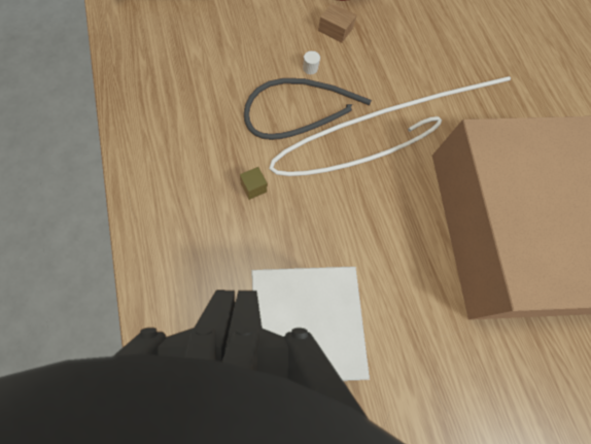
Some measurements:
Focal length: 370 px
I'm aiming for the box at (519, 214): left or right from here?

right

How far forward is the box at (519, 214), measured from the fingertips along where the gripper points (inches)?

6.1

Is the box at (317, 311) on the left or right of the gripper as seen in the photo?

right

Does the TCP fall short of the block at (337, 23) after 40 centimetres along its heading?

no

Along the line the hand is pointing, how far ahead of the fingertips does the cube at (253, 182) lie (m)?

0.211

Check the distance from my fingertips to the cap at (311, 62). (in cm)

34.0

